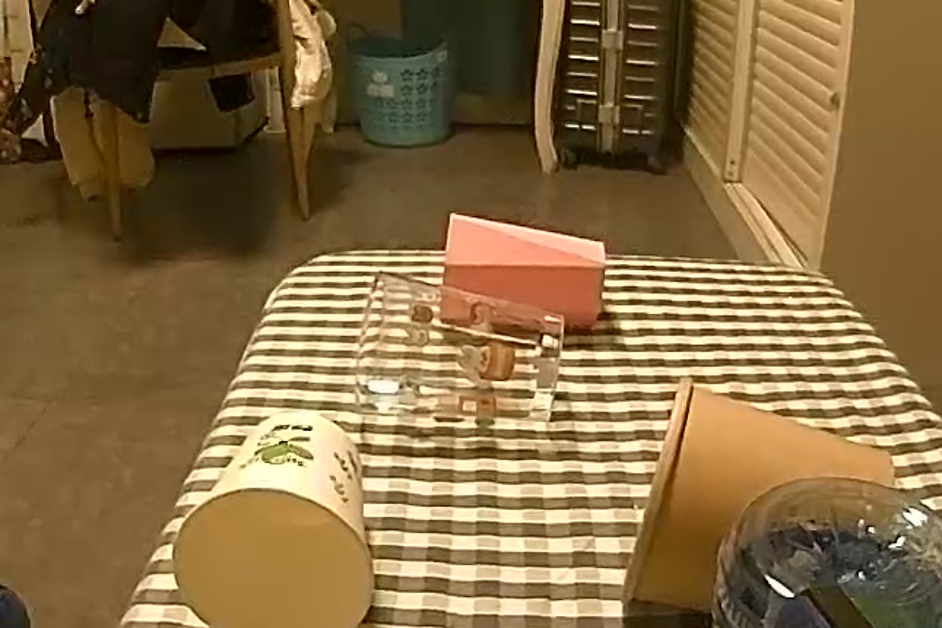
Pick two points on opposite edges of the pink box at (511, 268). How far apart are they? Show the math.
Physical span ≈ 9.8 cm
Edges: (444, 254), (603, 288)
Span in pixels = √((603 - 444)² + (288 - 254)²) = 163 px
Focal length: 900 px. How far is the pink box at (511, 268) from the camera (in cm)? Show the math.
Depth = focal length · physical span / span in pixels = 900 · 9.8 / 163 = 54.1 cm
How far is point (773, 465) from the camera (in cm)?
29.4
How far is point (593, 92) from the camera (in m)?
2.375
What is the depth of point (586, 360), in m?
0.516
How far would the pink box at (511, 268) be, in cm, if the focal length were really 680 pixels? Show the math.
Depth = focal length · physical span / span in pixels = 680 · 9.8 / 163 = 40.9 cm
